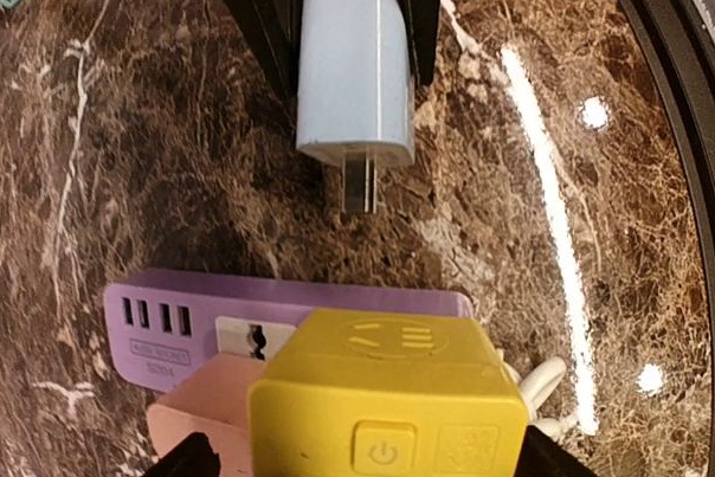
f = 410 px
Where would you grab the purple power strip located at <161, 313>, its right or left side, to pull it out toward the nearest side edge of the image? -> left
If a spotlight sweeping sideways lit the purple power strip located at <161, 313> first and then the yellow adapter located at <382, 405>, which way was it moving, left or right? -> right
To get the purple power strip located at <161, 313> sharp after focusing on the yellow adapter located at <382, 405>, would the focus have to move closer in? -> no
